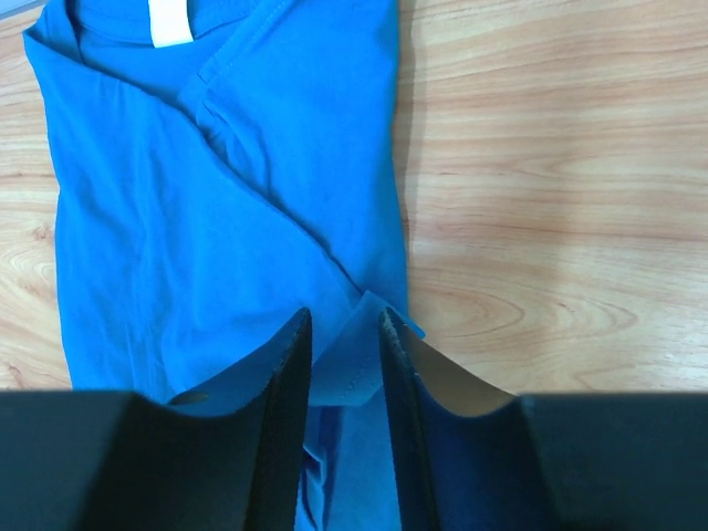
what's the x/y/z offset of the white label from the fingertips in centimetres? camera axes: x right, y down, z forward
(-7.8, -12.4, 4.0)
